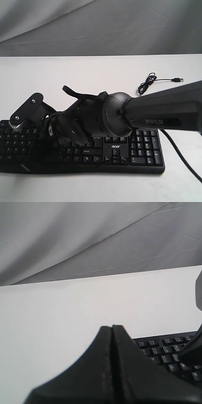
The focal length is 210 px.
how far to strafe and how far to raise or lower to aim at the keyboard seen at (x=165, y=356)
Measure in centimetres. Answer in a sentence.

8.8 cm right and 14.0 cm down should do it.

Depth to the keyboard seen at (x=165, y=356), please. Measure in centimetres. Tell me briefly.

33.4 cm from the camera.

